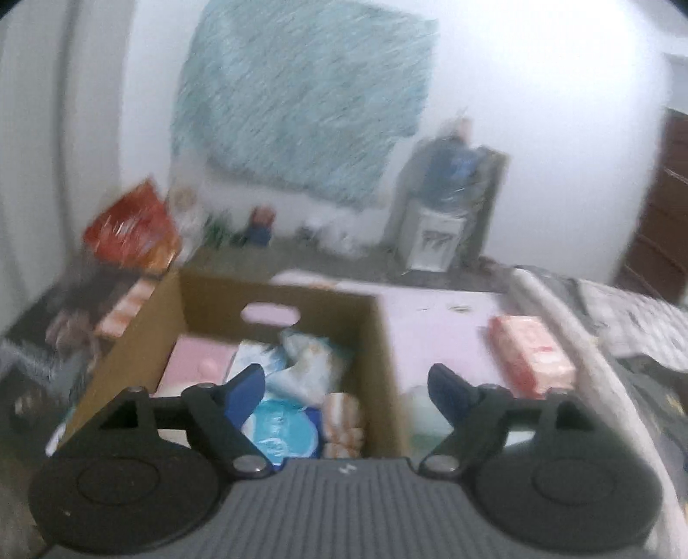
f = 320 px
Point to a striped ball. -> No striped ball visible.
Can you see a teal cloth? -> Yes.
